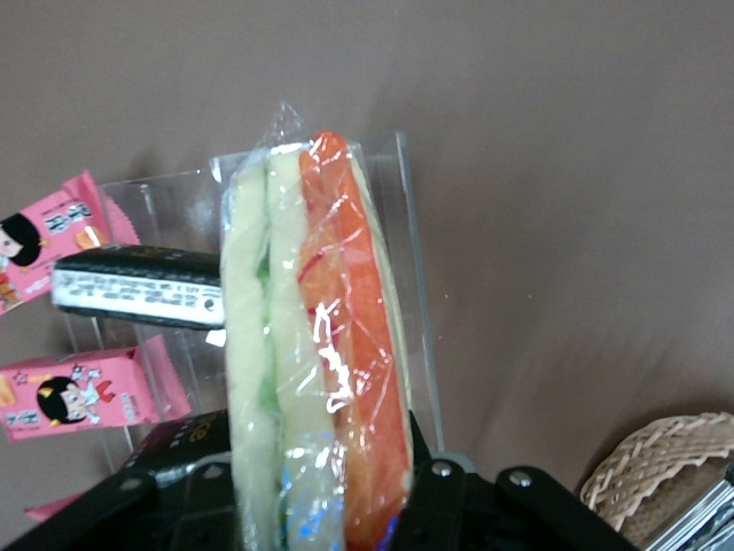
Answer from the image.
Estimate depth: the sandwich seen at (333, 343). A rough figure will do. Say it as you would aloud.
twelve centimetres
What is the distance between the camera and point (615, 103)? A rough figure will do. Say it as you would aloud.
thirty-one centimetres
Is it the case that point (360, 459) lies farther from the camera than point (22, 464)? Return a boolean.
false
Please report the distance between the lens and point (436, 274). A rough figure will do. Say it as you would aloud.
thirty-four centimetres
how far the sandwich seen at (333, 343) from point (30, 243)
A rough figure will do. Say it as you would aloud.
twenty-four centimetres
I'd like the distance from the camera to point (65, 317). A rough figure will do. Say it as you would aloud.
thirty-four centimetres
